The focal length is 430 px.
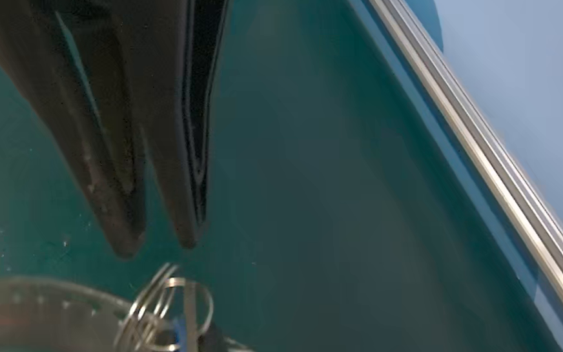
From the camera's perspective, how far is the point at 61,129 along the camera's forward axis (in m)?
0.093

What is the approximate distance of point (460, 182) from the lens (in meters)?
0.668

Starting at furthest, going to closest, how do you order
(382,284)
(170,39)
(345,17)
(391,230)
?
(345,17) > (391,230) > (382,284) > (170,39)

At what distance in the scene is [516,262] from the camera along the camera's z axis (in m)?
0.623

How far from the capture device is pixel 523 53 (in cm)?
59.7

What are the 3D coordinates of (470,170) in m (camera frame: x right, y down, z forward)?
(0.238, -0.015, 0.659)

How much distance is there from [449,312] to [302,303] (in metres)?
0.173

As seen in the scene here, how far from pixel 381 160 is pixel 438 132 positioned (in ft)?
0.389

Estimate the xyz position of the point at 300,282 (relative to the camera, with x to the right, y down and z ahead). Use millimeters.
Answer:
(13, 95, 472)

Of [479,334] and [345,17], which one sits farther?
[345,17]

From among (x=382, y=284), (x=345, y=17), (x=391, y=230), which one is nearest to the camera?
(x=382, y=284)

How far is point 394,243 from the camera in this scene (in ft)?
1.829

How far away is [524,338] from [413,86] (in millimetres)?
323

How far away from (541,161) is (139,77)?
1.980ft

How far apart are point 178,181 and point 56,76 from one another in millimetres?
36

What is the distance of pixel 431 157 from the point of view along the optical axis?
67.2 cm

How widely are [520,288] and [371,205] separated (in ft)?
0.621

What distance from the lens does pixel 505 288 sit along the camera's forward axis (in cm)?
60.1

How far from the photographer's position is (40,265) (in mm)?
355

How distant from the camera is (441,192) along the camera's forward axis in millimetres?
643

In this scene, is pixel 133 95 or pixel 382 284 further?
pixel 382 284

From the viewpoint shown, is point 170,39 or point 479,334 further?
point 479,334

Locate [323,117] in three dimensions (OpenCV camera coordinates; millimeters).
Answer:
(52, -78, 617)
